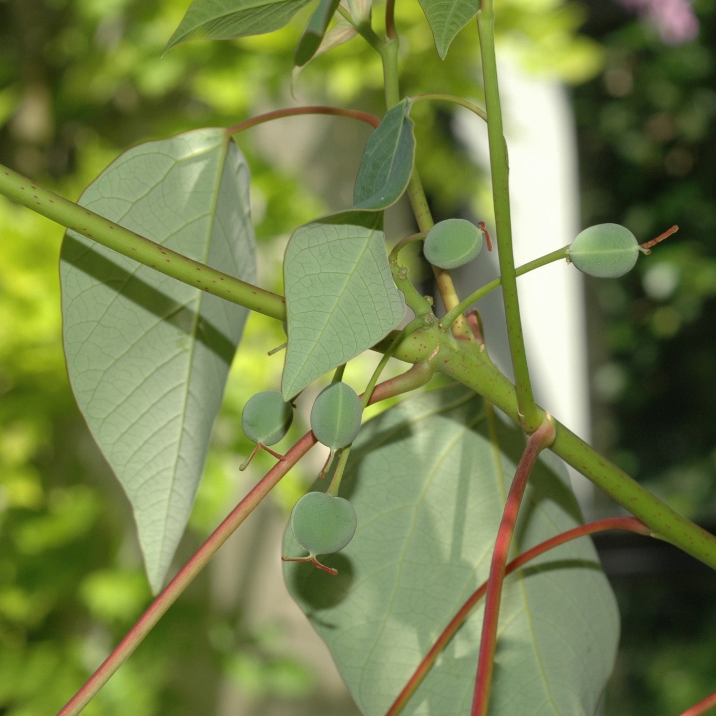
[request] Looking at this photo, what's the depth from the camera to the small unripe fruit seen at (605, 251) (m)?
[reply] 0.164 meters
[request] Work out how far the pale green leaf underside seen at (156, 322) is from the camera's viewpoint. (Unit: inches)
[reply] 8.2 inches
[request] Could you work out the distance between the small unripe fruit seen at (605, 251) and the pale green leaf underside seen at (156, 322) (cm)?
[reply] 8.1 centimeters
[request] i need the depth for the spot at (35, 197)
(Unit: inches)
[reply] 6.0 inches
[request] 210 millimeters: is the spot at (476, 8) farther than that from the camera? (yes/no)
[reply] no
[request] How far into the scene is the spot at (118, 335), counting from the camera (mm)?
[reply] 203 millimeters
